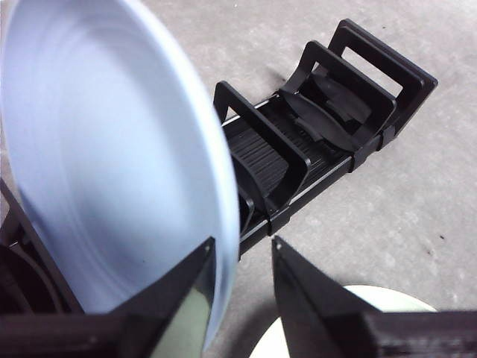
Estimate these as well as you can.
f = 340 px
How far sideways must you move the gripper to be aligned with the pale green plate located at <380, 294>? 10.0 centimeters right.
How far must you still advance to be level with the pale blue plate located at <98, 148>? 7.6 centimeters.
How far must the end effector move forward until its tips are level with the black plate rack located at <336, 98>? 25.0 centimeters.
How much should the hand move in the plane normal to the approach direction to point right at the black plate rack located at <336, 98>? 9.7 centimeters right, then 2.7 centimeters up.
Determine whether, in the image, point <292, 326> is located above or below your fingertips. Below.
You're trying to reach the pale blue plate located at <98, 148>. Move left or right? Left.
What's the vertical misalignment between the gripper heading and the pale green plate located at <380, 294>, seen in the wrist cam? 9.6 centimeters down.
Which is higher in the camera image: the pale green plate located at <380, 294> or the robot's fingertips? The robot's fingertips.
